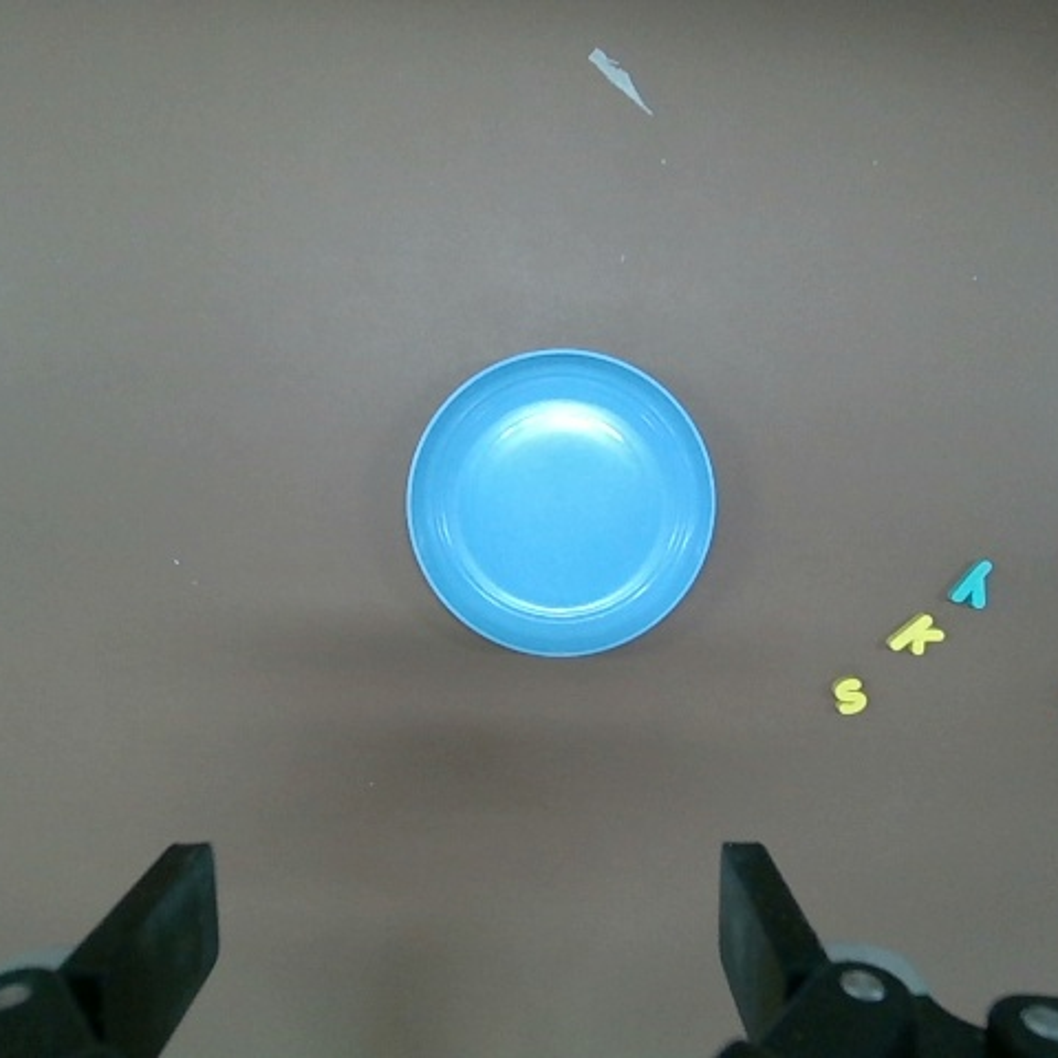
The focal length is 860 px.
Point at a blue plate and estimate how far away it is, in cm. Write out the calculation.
Pixel: (558, 501)
Opposite edges: (408, 503), (715, 503)
Span in the image = 715 − 408 = 307 px
Physical span ≈ 19.6 cm
Depth = focal length × physical span / span in the image = 860 × 19.6 / 307 = 54.9 cm
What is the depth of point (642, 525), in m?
0.565
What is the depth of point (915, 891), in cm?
60.2
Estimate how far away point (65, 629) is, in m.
0.581
